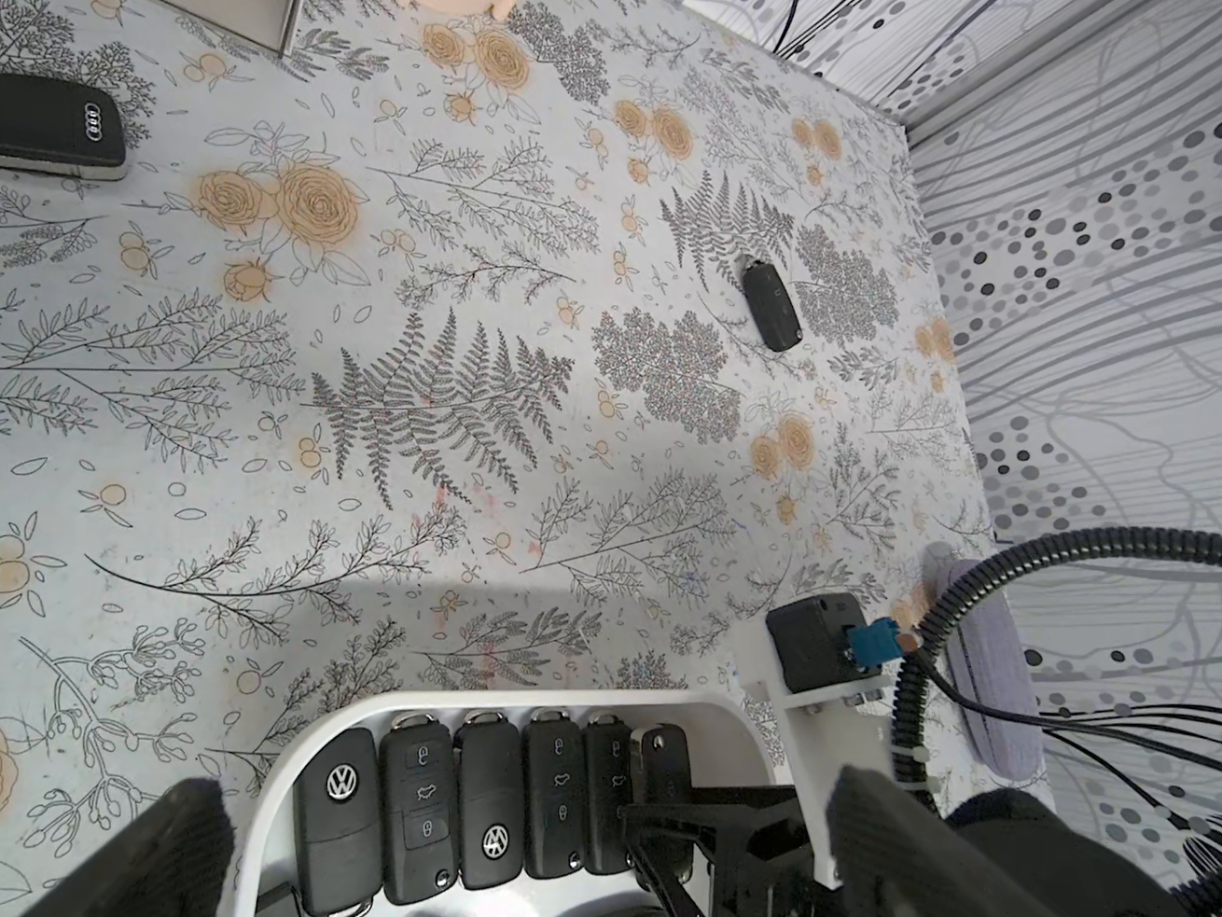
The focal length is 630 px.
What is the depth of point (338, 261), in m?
0.32
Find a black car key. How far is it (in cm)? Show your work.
Location: (418, 741)
Opposite edges: (384, 810), (453, 807)
Apparent size = √((453 − 384)² + (810 − 807)²) = 69 px
Physical size ≈ 3.0 cm
Distance = focal length × physical size ÷ apparent size = 630 × 3.0 ÷ 69 = 27.4 cm
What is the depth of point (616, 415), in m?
0.40
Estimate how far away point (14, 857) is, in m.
0.22
